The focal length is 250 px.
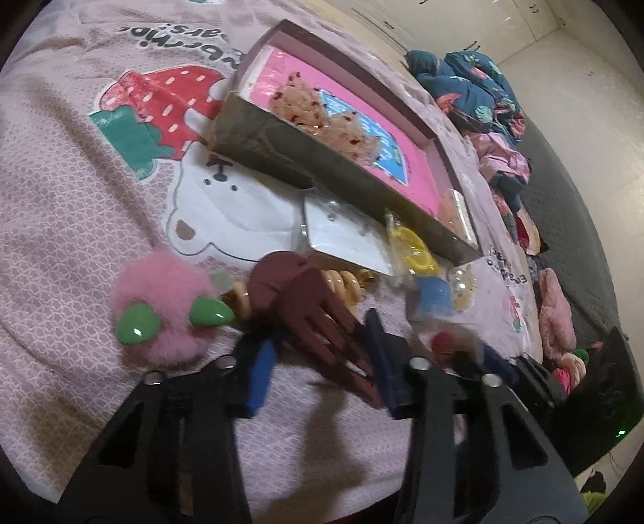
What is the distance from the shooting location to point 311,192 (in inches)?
5.54

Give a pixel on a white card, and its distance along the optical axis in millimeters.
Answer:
(346, 238), 142 millimeters

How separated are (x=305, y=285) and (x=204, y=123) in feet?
0.39

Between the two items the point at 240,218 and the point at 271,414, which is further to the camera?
the point at 240,218

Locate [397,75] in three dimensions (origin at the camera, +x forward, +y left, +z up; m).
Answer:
(0.491, -0.195, 0.465)

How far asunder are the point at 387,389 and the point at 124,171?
13.1cm

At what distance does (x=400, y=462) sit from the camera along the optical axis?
11.2 cm

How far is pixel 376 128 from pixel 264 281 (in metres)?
0.26

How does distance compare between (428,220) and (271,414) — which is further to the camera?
(428,220)

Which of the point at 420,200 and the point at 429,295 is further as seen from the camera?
the point at 420,200

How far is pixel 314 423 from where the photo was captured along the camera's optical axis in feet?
0.32

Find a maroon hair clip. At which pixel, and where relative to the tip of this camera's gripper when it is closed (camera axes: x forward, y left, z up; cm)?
[314, 319], offset (-4.4, 0.2, 1.3)

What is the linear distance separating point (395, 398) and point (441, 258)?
0.21 metres

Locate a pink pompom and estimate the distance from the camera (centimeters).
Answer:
(161, 298), 5.9 centimeters

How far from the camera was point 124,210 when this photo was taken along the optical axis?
3.01 inches

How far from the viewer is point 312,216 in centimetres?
13.4

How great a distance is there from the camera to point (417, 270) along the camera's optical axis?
6.31 inches

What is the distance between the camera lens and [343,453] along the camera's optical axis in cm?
9.9

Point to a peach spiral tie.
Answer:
(342, 282)

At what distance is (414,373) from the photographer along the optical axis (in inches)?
2.71

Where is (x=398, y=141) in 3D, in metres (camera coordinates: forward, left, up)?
(0.306, -0.107, 0.160)
